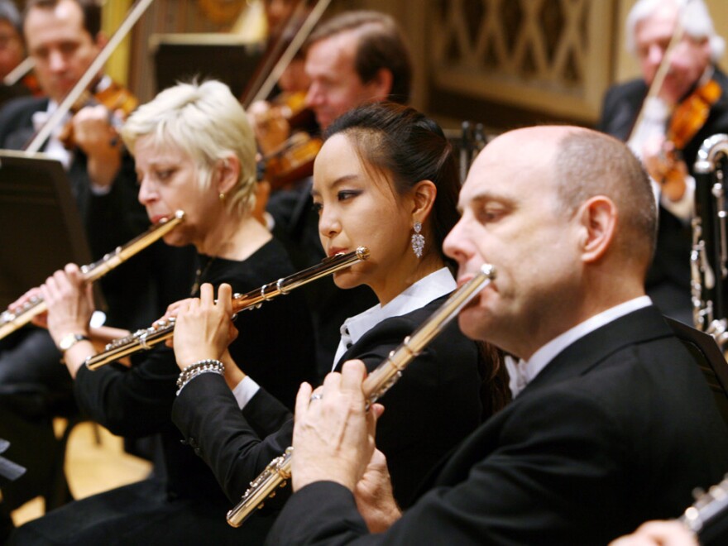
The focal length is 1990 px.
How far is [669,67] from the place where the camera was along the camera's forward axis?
7.34 meters

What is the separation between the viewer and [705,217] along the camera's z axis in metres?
4.70

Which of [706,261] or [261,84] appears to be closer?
[706,261]

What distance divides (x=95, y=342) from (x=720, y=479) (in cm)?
282

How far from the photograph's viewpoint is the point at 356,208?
11.2ft

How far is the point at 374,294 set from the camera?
13.9ft

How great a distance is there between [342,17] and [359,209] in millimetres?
3421

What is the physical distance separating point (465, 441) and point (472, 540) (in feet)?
0.89

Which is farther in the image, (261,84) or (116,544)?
(261,84)

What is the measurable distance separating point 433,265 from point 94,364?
800 millimetres

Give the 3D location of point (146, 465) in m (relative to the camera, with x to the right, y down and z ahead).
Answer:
(-0.83, 0.74, 7.63)

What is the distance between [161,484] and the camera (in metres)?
4.56

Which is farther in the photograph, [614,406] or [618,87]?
[618,87]

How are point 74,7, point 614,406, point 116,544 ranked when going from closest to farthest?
1. point 614,406
2. point 116,544
3. point 74,7

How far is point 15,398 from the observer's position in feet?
19.2

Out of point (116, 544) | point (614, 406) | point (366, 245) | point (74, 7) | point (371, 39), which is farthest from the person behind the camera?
point (74, 7)

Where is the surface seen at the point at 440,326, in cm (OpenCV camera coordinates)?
(10, 7, 259)

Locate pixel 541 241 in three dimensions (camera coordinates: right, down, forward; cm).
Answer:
(22, -4, 244)

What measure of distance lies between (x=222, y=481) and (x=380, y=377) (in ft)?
2.01

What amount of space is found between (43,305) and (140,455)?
6.16 ft

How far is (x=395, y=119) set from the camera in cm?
352

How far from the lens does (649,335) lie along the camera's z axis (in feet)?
8.01

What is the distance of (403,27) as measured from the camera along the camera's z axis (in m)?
11.9
